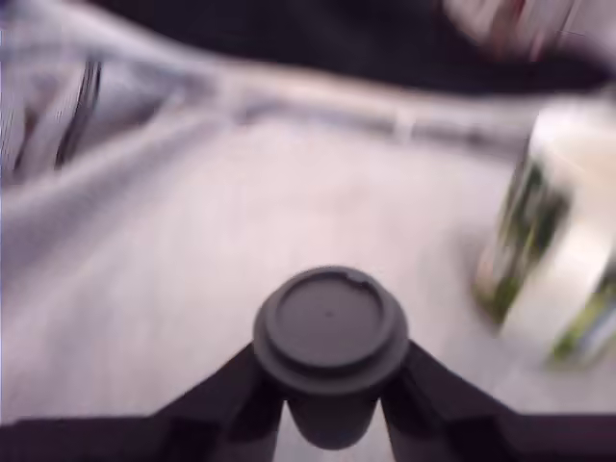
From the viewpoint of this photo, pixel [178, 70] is 28.9 centimeters away.
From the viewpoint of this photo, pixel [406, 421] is 9.5 centimeters away.
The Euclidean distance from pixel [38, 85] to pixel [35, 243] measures 10.5 centimeters.
